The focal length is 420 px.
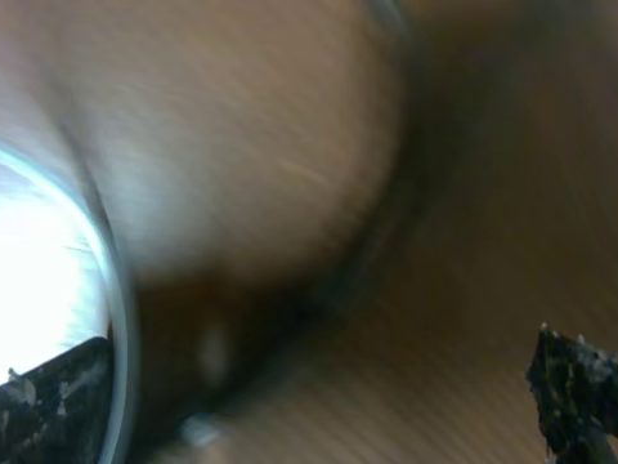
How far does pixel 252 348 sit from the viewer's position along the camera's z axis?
103 mm

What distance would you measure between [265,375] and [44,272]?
0.184 ft

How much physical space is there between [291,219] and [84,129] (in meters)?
0.05

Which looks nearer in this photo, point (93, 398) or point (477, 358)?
point (93, 398)

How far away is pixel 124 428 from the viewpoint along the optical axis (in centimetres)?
10.1

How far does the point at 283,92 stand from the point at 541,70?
6.6 cm

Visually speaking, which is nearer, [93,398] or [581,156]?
[93,398]

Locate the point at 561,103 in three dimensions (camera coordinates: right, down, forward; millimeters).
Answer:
(66, -33, 107)

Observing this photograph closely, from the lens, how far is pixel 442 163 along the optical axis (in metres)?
0.10

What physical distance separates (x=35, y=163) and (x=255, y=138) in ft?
0.15

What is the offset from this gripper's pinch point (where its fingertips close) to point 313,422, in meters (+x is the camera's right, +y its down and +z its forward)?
(0.000, 0.015, 0.014)

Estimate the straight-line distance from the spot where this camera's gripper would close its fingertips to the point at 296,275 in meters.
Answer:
0.03

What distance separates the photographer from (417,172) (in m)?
0.10

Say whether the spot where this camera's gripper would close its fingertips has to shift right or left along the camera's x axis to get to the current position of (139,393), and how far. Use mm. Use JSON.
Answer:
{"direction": "left", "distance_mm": 41}

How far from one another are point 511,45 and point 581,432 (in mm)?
88

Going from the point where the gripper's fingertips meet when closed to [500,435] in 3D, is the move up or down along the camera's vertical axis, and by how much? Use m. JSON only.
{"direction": "down", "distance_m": 0.024}

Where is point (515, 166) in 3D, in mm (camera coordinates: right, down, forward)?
(54, -17, 107)

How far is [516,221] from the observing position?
0.11 meters

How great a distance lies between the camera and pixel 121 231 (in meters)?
0.09

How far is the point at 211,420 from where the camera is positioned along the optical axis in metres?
0.10

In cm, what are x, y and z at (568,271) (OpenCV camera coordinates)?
(7.2, 1.1, 11.5)

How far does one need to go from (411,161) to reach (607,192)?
5.8 cm

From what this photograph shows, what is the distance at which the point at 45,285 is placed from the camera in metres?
0.09

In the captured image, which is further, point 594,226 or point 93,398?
point 594,226

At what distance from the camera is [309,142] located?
98mm
